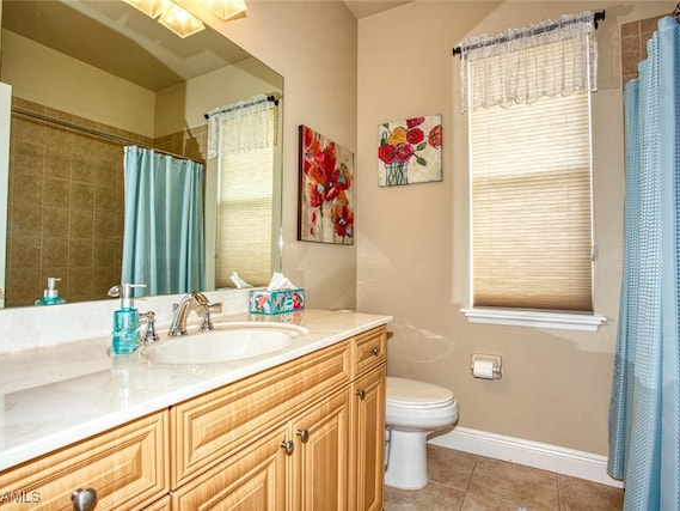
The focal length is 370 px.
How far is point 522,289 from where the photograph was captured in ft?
6.80

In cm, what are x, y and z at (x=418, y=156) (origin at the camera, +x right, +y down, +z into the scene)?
(50, -63, 233)

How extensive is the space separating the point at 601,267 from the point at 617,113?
2.58ft

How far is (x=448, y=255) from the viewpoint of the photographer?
2.25 m

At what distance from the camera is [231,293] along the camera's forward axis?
154 cm

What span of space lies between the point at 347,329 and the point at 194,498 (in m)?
0.67

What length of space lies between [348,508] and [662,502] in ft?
3.21

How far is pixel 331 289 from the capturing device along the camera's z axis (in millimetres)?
2244

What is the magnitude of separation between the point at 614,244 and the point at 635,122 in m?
0.59

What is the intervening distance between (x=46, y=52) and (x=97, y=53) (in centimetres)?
14

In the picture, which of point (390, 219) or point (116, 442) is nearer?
point (116, 442)

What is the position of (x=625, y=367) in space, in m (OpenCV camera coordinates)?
(1.25, 0.49, 1.62)

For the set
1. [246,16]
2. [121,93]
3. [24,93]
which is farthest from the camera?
[246,16]

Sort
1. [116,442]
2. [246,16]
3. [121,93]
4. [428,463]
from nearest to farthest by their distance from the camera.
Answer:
1. [116,442]
2. [121,93]
3. [246,16]
4. [428,463]

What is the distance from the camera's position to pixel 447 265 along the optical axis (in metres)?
2.26

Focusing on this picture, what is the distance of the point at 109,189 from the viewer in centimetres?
109

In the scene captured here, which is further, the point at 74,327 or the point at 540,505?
the point at 540,505

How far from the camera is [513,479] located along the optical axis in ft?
6.29

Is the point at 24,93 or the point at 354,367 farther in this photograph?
the point at 354,367

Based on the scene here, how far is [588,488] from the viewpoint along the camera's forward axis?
6.08 ft

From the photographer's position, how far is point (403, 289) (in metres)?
2.40

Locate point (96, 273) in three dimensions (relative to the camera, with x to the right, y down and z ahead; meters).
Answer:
(-0.71, 0.05, 1.08)

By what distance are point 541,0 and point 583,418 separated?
7.44 feet
